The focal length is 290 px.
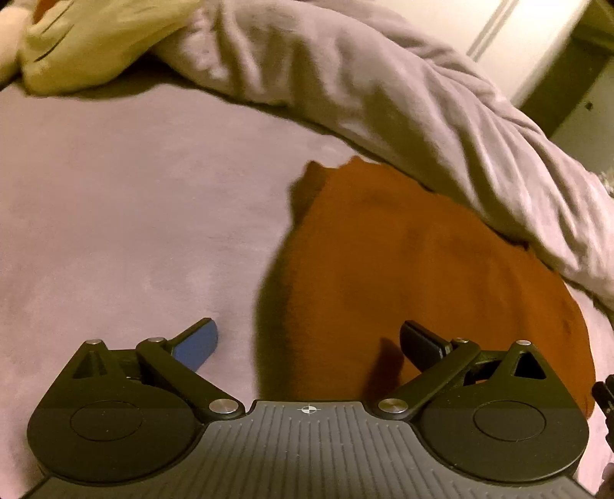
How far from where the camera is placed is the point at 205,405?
0.199 ft

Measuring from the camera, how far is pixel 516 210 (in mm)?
308

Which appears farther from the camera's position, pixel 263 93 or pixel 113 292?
pixel 263 93

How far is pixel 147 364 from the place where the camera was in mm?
77

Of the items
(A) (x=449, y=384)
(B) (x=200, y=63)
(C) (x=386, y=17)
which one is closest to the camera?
(A) (x=449, y=384)

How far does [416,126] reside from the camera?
0.28 meters

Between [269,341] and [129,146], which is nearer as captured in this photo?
[269,341]

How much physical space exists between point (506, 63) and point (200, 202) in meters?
2.25

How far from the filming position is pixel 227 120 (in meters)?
0.26

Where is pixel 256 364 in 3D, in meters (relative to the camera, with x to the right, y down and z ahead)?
(-0.028, 0.060, 0.147)

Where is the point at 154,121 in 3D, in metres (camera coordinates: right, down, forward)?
(-0.145, -0.124, 0.220)

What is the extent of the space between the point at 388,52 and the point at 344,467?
36.4cm

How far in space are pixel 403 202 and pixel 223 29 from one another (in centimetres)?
27.2

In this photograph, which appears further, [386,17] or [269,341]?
[386,17]

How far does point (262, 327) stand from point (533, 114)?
4.13 meters

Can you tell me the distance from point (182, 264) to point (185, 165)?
3.59 inches

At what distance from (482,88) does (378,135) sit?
28.1cm

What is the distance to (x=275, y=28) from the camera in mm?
241

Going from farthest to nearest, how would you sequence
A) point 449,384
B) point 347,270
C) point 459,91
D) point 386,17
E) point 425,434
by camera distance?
point 386,17 → point 459,91 → point 347,270 → point 449,384 → point 425,434

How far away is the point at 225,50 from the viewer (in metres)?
0.25

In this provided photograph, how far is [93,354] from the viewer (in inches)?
2.87

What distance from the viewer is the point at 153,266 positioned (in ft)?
0.50

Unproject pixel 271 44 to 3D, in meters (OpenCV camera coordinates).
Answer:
(-0.039, -0.226, 0.249)
